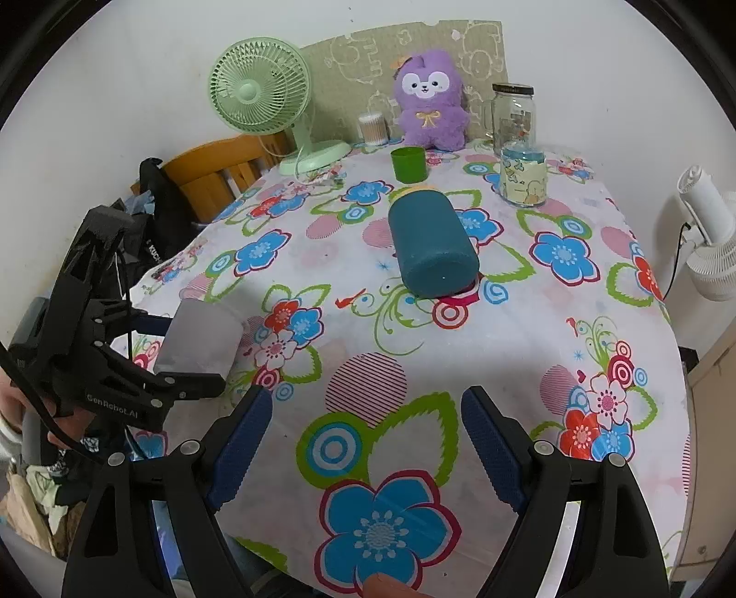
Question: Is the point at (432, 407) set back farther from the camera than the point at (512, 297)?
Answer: Nope.

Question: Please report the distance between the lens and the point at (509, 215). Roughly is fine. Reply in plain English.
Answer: That's 29cm.

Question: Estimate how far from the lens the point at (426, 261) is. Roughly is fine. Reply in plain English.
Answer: I'd say 21cm.

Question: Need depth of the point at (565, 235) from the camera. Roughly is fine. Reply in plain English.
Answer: 25cm or so.

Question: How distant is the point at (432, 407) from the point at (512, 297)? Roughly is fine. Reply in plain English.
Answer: They're about 12cm apart.

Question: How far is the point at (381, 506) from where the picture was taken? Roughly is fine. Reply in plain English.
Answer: Estimated at 14cm.

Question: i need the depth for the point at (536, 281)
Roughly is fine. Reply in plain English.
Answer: That's 22cm.

